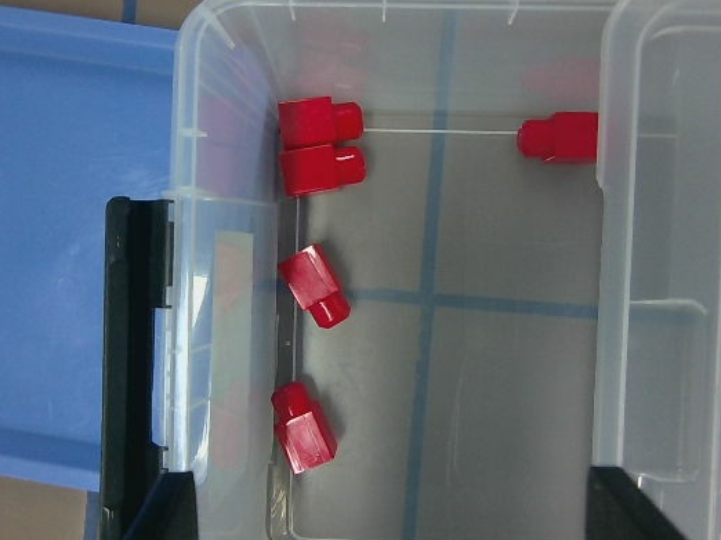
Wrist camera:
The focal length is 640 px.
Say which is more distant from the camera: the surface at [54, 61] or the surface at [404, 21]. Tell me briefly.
The surface at [54, 61], by depth.
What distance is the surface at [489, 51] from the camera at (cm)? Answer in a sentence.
I'd say 35 cm.
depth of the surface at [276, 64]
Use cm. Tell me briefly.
Looks like 38 cm.
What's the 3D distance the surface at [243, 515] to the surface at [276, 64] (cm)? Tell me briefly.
Roughly 28 cm in a straight line.
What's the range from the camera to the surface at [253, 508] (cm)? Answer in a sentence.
It's about 43 cm away.
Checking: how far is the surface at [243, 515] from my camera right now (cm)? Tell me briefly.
40 cm from the camera.
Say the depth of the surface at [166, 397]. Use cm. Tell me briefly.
Somewhere near 31 cm.
